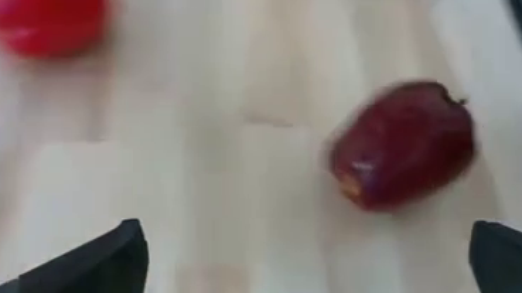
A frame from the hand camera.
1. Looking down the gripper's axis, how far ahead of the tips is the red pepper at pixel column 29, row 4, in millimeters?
Around 179 millimeters
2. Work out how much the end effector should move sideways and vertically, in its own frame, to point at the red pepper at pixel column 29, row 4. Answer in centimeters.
Left by 15.0 centimeters and up by 5.0 centimeters
